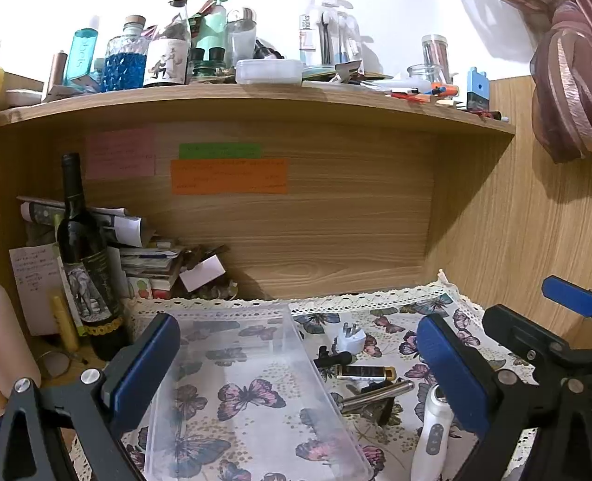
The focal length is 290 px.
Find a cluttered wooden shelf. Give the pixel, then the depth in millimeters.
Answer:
(252, 98), 259 millimeters

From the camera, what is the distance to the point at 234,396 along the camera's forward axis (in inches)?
11.82

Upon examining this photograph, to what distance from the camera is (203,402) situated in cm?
28.5

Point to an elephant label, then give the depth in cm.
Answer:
(87, 269), 29.1 cm

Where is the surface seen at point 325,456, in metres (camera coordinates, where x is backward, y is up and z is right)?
(-0.225, -0.217, 0.029)

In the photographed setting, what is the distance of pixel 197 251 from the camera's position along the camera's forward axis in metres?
0.448

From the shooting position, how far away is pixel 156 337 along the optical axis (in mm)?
83

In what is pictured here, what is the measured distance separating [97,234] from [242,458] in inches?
12.45

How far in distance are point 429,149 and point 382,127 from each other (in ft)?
0.411

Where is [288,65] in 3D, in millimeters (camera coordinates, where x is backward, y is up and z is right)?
(-230, 162, -7)

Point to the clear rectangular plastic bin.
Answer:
[247,404]

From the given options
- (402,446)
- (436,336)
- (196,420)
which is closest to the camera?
(436,336)

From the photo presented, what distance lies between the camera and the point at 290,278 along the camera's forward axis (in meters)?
0.563

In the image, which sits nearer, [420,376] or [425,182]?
[420,376]

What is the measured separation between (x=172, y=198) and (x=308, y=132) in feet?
0.886

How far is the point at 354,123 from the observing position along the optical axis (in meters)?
0.460

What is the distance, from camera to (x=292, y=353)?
35.5 centimetres

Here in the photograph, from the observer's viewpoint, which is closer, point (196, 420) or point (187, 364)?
point (196, 420)

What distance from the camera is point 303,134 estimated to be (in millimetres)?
485

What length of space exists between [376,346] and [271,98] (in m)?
0.370
